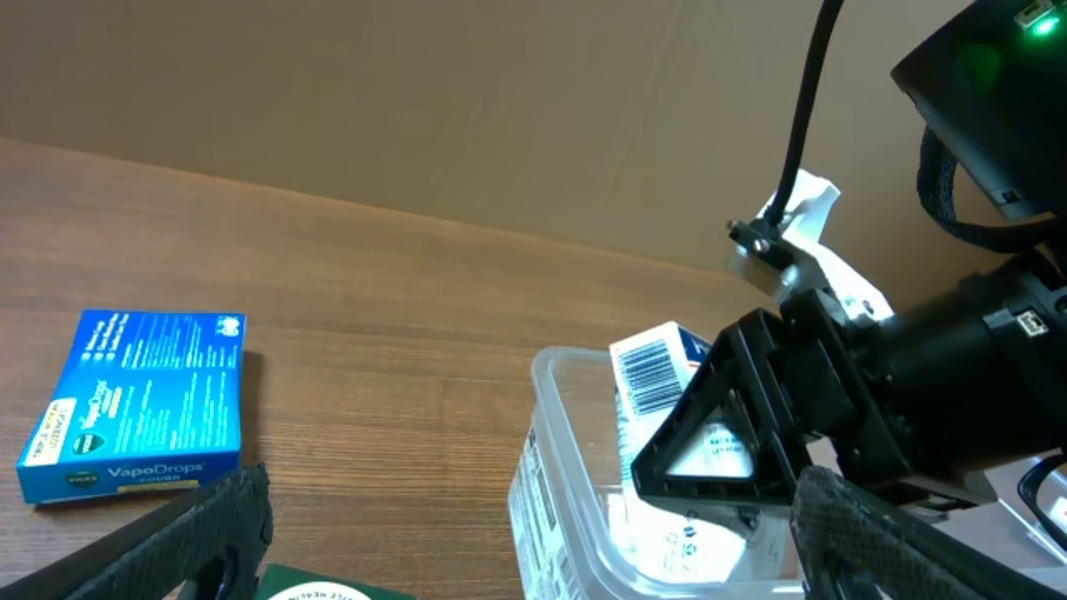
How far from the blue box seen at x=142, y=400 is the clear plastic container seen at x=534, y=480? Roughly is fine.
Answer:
~0.19 m
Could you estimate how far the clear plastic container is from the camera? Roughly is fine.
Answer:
~0.26 m
